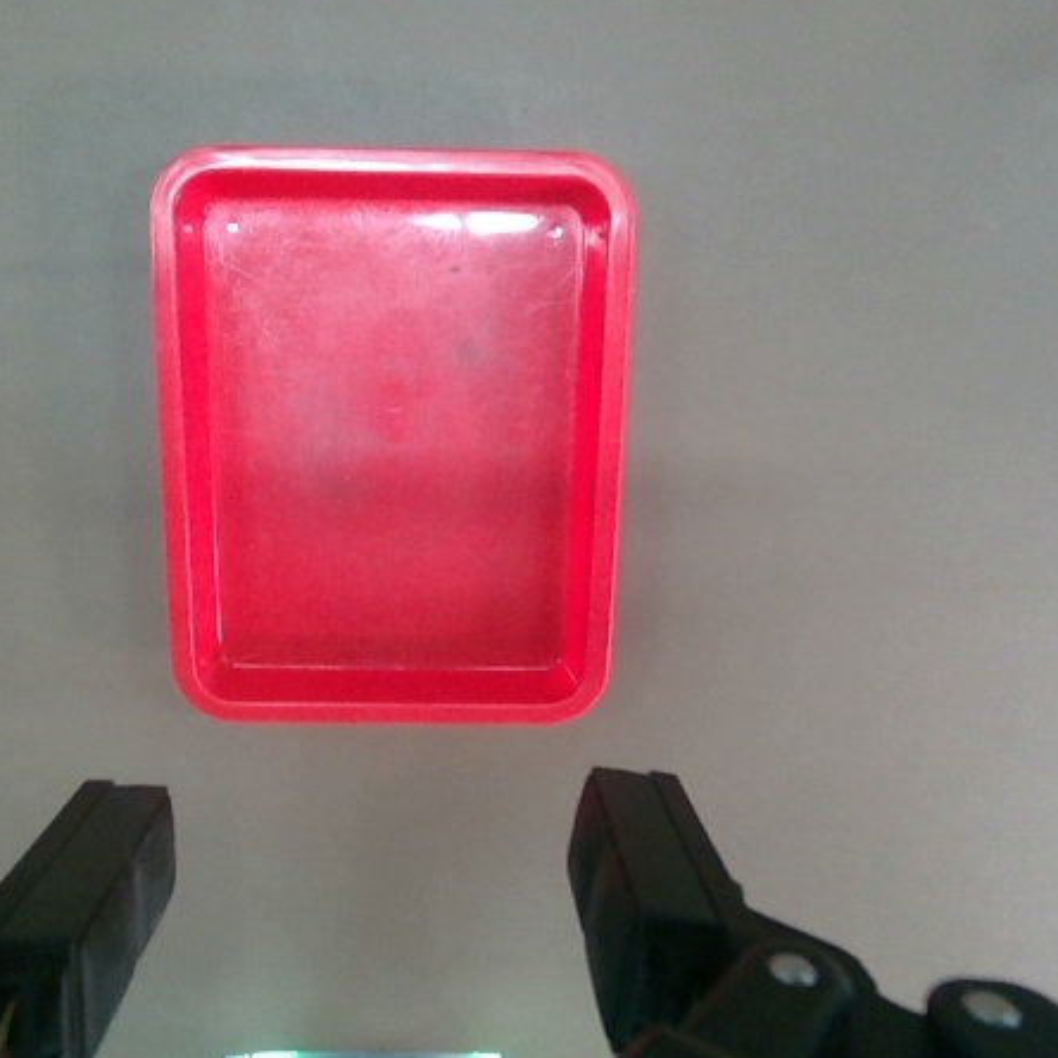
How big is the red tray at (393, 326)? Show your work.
True span: about 33.1 cm
Edge pixels: (392, 153), (392, 721)
Apparent span = 721 - 153 = 568 px
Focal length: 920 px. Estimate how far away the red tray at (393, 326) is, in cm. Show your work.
Depth = focal length * true span / apparent span = 920 * 33.1 / 568 = 53.6 cm
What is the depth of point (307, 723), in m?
0.598
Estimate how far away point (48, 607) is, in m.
0.578
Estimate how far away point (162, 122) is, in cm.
51.7
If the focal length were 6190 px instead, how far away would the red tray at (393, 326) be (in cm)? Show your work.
Depth = focal length * true span / apparent span = 6190 * 33.1 / 568 = 360.7 cm
